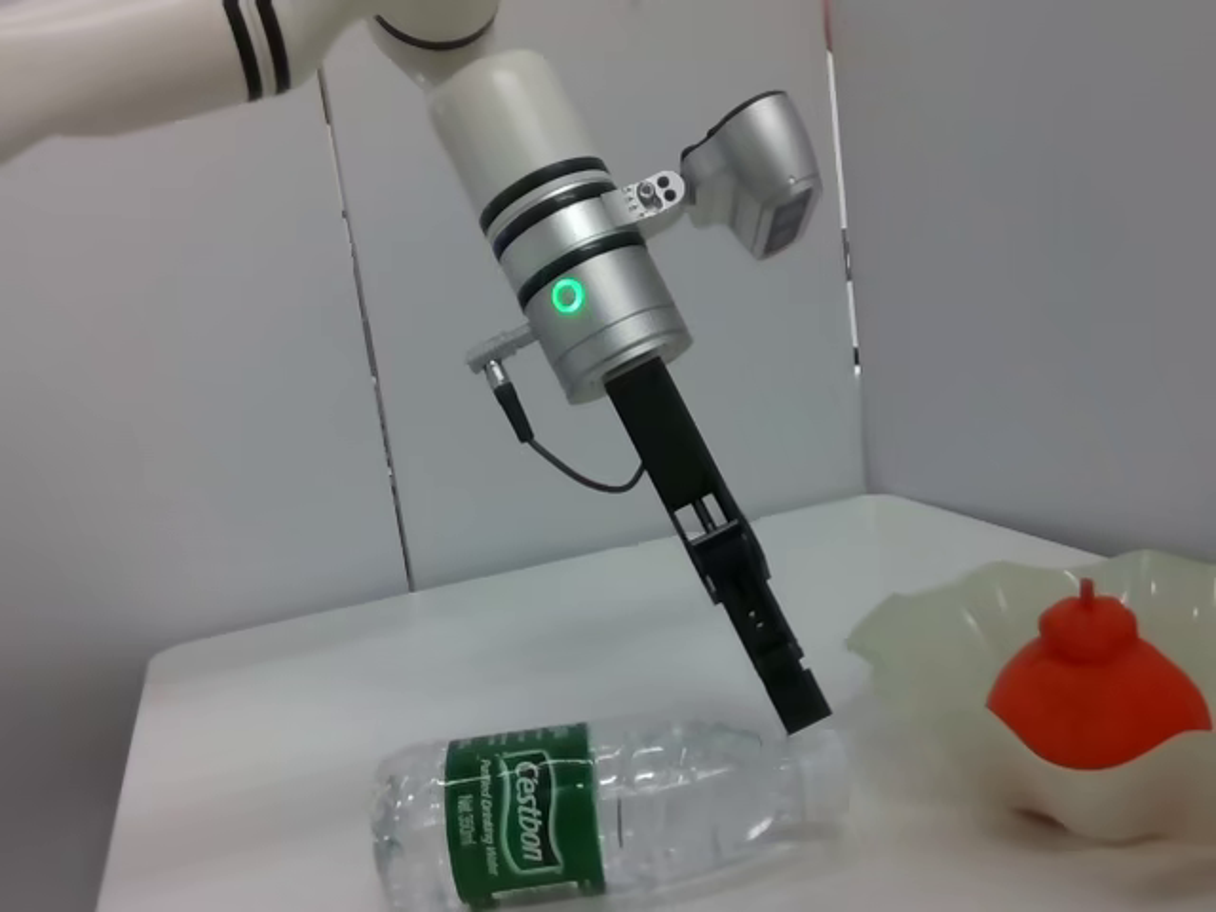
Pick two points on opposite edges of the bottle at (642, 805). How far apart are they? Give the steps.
Real size ≈ 17.6 cm
Edge pixels: (373, 829), (846, 788)
Size in pixels = √((846 − 373)² + (829 − 788)²) = 475 px
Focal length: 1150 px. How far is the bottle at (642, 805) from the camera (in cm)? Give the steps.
Depth = focal length × real size ÷ size in pixels = 1150 × 17.6 ÷ 475 = 42.6 cm
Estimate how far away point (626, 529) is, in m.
0.929
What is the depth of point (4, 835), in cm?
81.7
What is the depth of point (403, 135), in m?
0.820
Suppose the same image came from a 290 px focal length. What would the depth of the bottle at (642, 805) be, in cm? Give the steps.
Depth = focal length × real size ÷ size in pixels = 290 × 17.6 ÷ 475 = 10.7 cm
